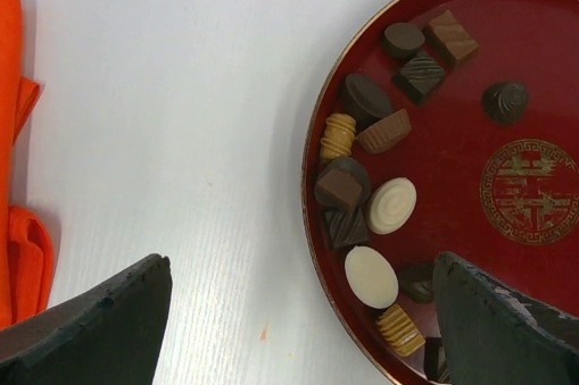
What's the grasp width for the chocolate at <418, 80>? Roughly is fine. Close to 28 mm.
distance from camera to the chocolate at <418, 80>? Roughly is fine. 314 mm, roughly.
